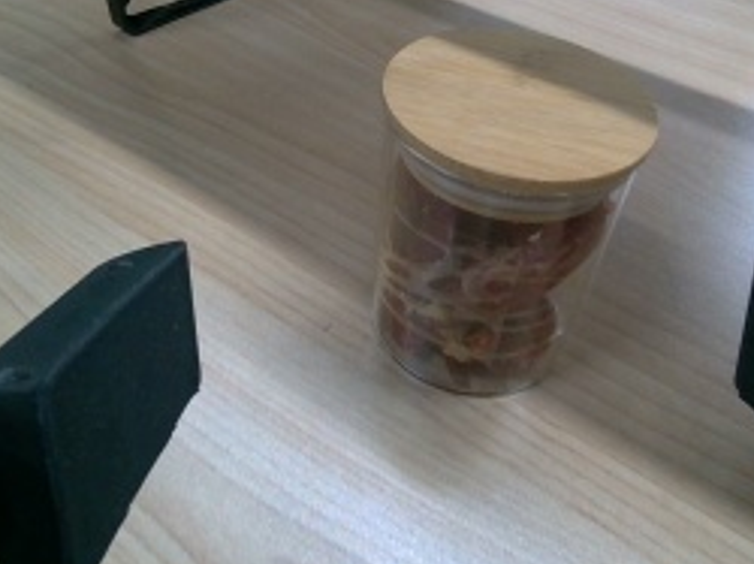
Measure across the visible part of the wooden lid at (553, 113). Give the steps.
Actual size ~ 6.4 cm
Edge pixels: (393, 113), (652, 113)
Apparent size = 652 - 393 = 259 px
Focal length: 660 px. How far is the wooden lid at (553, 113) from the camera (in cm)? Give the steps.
Distance from the camera = focal length * actual size / apparent size = 660 * 6.4 / 259 = 16.3 cm
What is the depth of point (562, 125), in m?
0.15
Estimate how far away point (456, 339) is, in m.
0.18
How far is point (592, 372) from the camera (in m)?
0.21
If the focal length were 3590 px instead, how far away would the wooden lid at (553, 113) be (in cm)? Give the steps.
Distance from the camera = focal length * actual size / apparent size = 3590 * 6.4 / 259 = 88.7 cm
